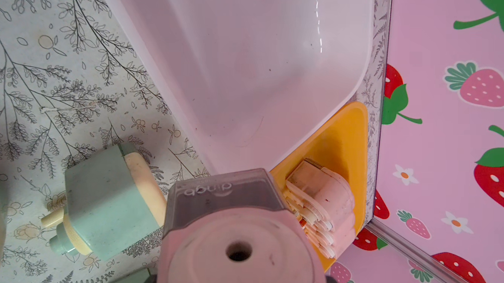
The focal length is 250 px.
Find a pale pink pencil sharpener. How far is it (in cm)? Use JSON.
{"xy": [242, 280], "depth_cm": 7.1}
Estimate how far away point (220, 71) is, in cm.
28.7
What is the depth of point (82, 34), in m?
0.204
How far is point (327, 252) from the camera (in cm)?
51.0
